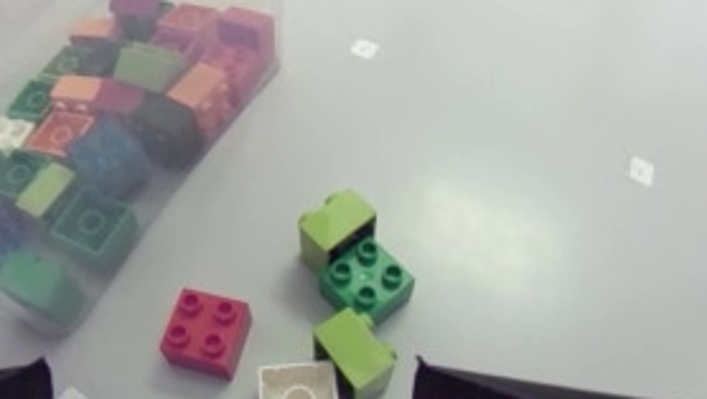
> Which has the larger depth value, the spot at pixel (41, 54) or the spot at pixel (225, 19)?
The spot at pixel (225, 19).
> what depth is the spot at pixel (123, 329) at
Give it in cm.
~25.6 cm.
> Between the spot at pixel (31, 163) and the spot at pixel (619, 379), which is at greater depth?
The spot at pixel (619, 379).
